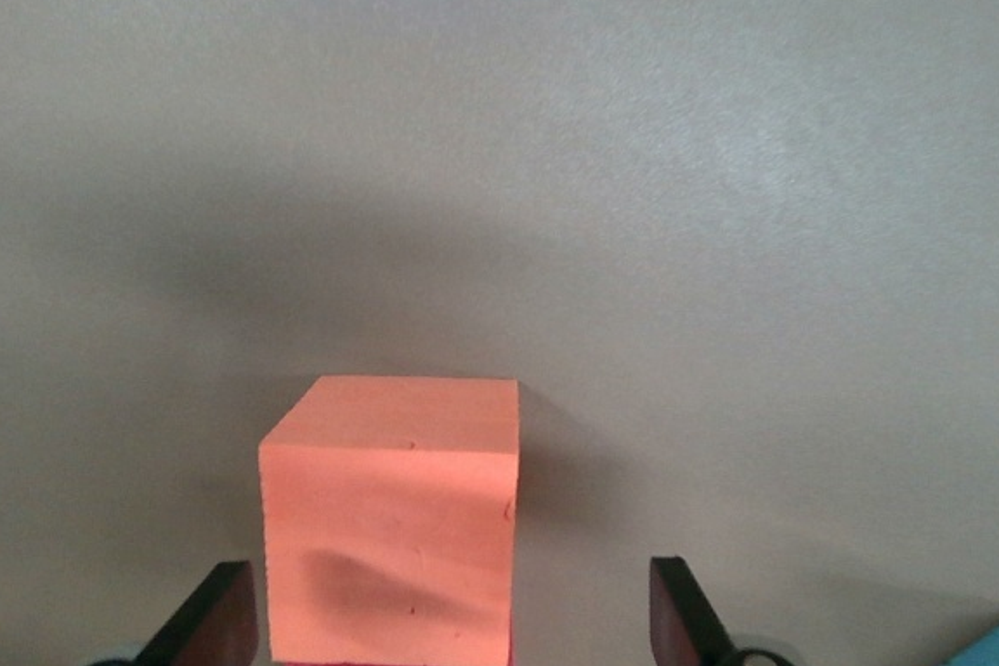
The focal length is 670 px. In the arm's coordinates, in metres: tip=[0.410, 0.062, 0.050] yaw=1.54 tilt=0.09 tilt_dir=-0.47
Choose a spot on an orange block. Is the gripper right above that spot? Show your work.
Orange block: at (387, 476)
Where the gripper would land: (454, 567)
Error right in the image ≈ -0.014 m
Error up in the image ≈ 0.027 m
Image right, in the arm's axes = (cos(yaw), sin(yaw)) = (cos(1.54), sin(1.54)) = (0.031, 1.000)
Image up, in the arm's axes = (-sin(yaw), cos(yaw)) = (-1.000, 0.031)
Move = error right × image right + error up × image up = -0.014 × (0.031, 1.000) + 0.027 × (-1.000, 0.031) = (-0.027, -0.013) m
Target = tip + move = (0.410, 0.062) + (-0.027, -0.013) = (0.383, 0.049) m
Length of the move = √((-0.027)² + (-0.013)²) = 0.030 m
Lined up (within 0.02 m)? 0.030 ≥ 0.02, so no
